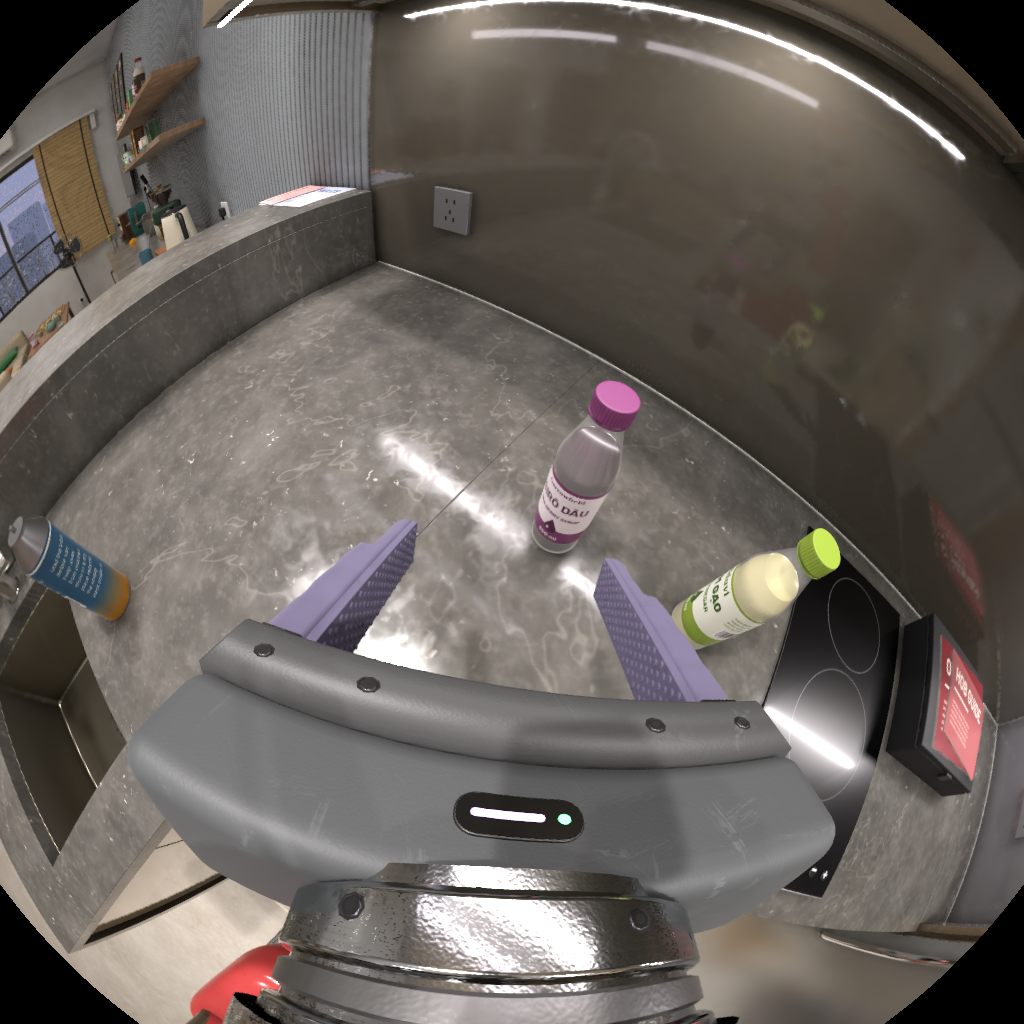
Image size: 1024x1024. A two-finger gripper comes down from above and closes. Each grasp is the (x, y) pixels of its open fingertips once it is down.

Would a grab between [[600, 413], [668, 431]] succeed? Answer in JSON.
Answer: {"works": false, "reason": "finger_hits_object"}

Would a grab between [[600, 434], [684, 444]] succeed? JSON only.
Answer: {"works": false, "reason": "finger_hits_object"}

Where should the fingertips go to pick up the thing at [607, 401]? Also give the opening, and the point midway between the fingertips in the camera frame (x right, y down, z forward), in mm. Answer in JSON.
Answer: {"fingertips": [[572, 410], [638, 441]], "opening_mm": 55, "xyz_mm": [70, -65, 276]}

